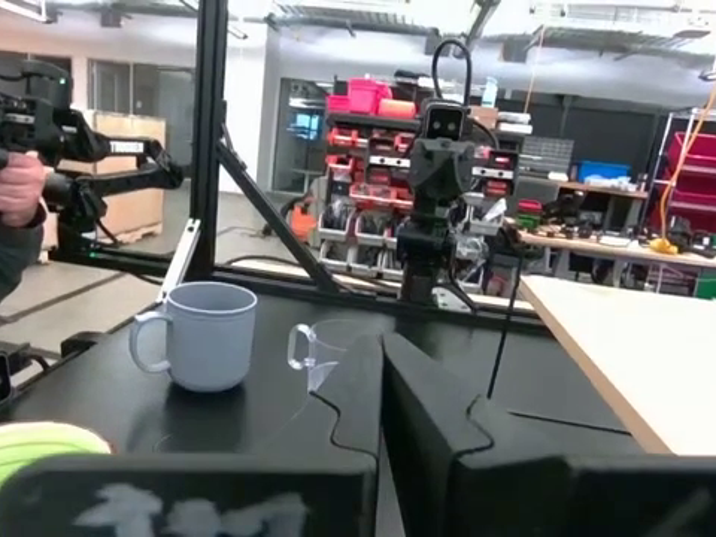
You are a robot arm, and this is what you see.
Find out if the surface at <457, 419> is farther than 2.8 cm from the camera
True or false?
true

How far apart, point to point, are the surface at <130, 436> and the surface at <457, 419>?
40 cm

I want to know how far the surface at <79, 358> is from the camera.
50 cm

